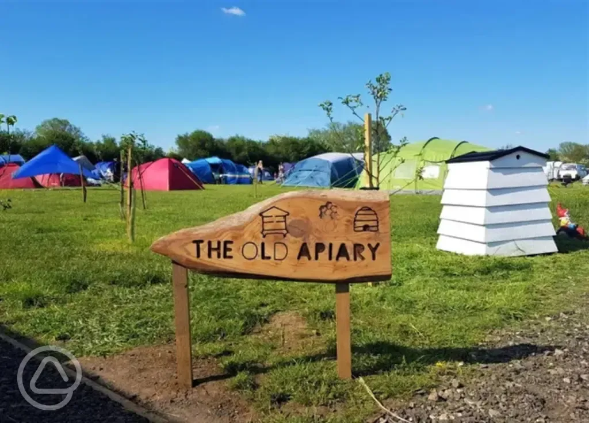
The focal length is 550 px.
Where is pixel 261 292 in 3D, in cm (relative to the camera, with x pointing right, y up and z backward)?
(-35, -87, -586)

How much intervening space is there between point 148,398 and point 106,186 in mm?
33108

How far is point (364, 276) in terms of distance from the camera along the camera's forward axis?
3562 mm

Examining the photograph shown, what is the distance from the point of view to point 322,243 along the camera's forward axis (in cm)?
357

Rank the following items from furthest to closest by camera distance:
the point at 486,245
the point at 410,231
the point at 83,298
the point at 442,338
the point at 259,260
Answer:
the point at 410,231, the point at 486,245, the point at 83,298, the point at 442,338, the point at 259,260

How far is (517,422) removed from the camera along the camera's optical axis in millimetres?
2984

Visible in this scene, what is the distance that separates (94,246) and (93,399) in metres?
5.75

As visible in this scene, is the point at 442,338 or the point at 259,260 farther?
the point at 442,338

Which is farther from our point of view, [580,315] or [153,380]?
[580,315]

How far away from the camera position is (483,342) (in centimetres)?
430

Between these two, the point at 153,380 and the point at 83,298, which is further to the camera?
the point at 83,298

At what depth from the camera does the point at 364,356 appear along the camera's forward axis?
3.92 m

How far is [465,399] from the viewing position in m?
3.27

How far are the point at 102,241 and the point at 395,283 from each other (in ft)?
17.3

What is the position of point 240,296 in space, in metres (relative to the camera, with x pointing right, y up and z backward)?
(-0.56, -0.89, -5.72)

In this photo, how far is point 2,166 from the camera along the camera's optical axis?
98.2 feet

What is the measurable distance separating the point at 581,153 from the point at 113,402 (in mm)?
69994

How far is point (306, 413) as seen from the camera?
123 inches

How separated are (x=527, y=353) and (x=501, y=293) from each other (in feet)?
5.57

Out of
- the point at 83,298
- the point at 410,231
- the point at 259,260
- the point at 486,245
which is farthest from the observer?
the point at 410,231

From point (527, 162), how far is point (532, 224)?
89 cm

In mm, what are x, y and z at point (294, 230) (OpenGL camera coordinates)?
(2, -125, -3582)

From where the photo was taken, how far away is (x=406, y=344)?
13.9 ft
